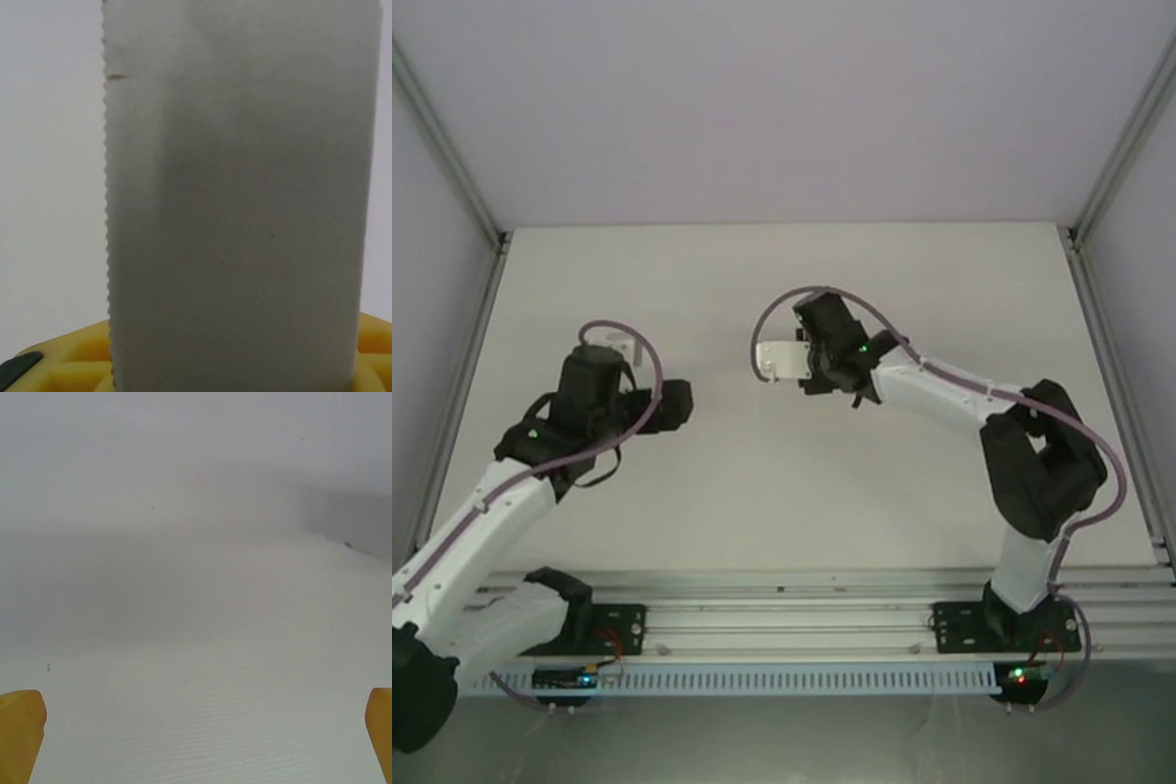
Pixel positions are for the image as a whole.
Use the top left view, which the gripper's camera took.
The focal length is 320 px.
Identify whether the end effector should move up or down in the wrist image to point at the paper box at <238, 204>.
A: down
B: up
B
